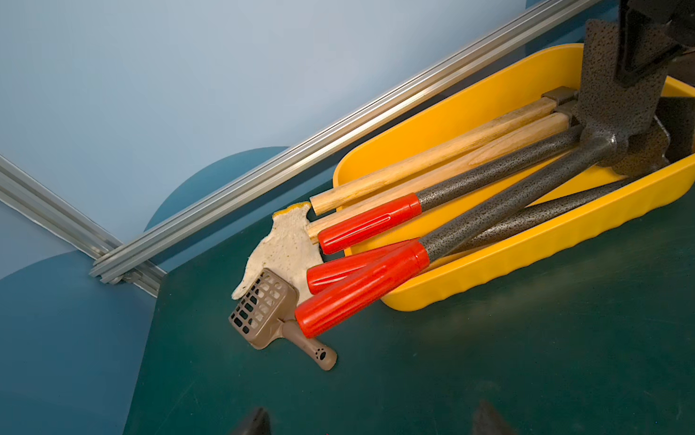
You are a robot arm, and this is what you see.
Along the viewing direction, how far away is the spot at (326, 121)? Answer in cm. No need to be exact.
52 centimetres
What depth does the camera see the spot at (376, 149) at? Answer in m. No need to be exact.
0.45 metres
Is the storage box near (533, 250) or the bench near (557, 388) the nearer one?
the bench
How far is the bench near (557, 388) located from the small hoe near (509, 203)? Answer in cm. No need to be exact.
14 centimetres
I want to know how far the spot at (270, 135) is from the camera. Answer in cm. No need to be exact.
52 centimetres
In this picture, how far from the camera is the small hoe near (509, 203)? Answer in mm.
265 millimetres
